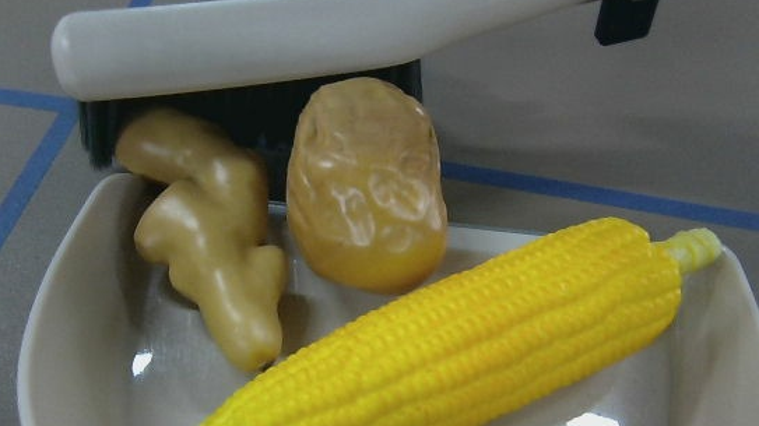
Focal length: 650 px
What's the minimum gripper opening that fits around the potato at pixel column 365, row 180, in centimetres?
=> My estimate is 5 cm.
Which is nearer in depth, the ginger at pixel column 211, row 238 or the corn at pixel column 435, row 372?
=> The nearer one is the corn.
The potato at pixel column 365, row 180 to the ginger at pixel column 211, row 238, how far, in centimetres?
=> Roughly 6 cm.
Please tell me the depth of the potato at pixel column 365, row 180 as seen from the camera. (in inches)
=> The potato at pixel column 365, row 180 sits about 8 in away.
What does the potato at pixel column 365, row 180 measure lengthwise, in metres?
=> It measures roughly 0.07 m.
